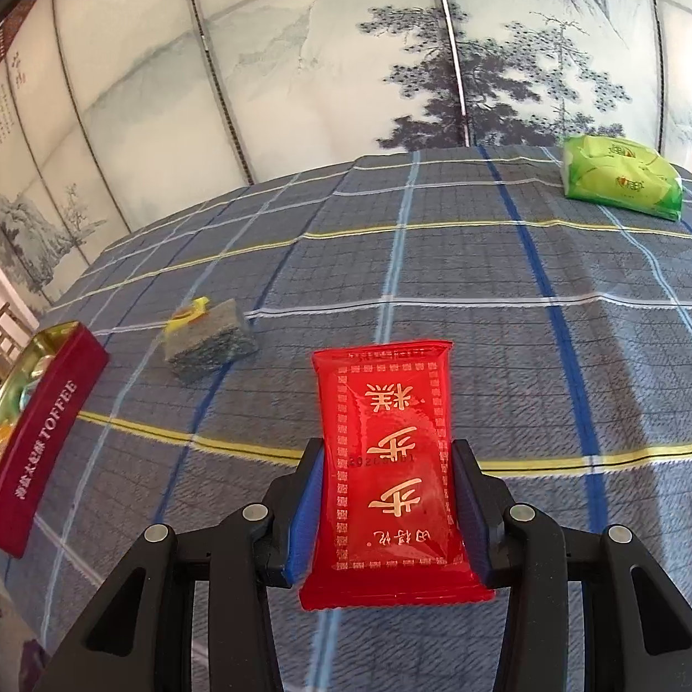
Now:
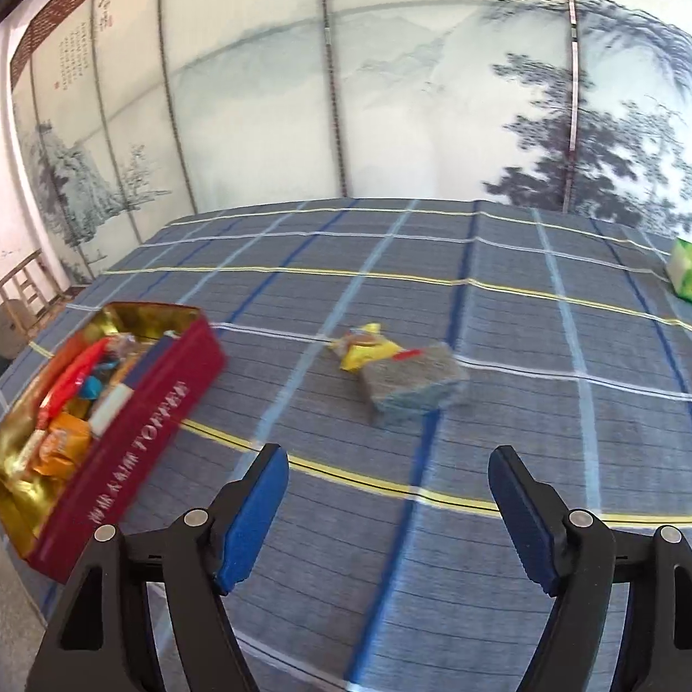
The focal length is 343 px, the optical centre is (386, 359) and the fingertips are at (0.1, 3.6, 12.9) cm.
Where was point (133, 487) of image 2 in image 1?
[47, 468]
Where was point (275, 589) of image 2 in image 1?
[103, 528]
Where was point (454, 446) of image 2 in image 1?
[232, 393]
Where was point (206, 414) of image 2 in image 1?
[89, 402]
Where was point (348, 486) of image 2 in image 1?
[152, 439]
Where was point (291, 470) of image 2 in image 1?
[122, 432]
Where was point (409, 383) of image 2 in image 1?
[188, 342]
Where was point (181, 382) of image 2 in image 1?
[70, 381]
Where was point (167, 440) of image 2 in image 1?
[69, 429]
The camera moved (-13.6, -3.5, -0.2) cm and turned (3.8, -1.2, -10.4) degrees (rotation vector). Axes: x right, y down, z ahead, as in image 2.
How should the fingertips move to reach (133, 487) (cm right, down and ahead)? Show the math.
Same point in image 1: (47, 468)
Lens distortion: too large to triangulate
Depth by eye ≈ 17.3 cm
Right of the camera ≈ -17.2 cm
Down from the camera ≈ 8.7 cm
Offset = (right, down, depth) - fingertips = (-17.2, 8.7, 17.3) - (0.1, 3.6, 12.9) = (-17.3, 5.1, 4.4) cm
If I closed now, would that point be between the fingertips? no
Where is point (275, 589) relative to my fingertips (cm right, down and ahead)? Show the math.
Same point in image 1: (103, 528)
Lens distortion: too large to triangulate
Depth by eye ≈ 13.9 cm
Right of the camera ≈ -5.7 cm
Down from the camera ≈ 11.7 cm
Offset = (right, down, depth) - fingertips = (-5.7, 11.7, 13.9) - (0.1, 3.6, 12.9) = (-5.8, 8.1, 1.0) cm
If I closed now, would that point be between the fingertips? no
